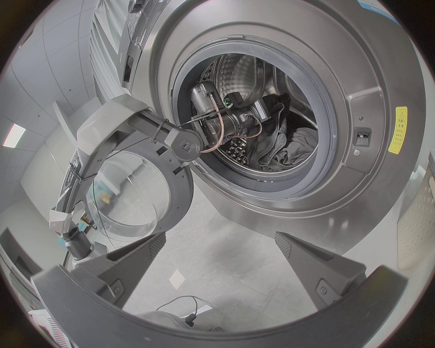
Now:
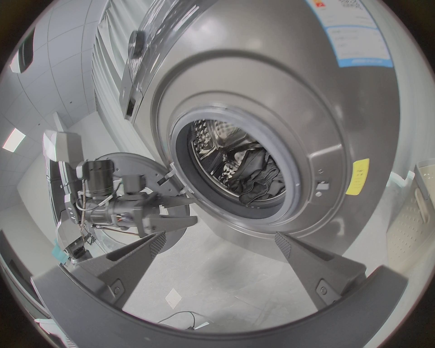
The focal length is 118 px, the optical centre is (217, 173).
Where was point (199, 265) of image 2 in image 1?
[203, 247]
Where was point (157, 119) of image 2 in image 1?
[157, 74]
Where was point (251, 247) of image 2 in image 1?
[260, 228]
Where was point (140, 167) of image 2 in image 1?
[138, 135]
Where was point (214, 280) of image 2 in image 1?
[219, 263]
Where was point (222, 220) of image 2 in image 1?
[229, 197]
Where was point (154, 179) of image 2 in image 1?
[153, 148]
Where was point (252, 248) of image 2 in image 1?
[260, 229]
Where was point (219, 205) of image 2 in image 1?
[227, 178]
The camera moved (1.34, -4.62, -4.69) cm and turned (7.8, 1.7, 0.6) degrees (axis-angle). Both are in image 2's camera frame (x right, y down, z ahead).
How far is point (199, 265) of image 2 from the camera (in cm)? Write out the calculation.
Same point in image 1: (203, 247)
Lens distortion: too large to triangulate
Depth ≈ 56.2 cm
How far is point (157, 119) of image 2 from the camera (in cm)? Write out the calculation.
Same point in image 1: (157, 74)
Lens distortion: too large to triangulate
Depth ≈ 25.2 cm
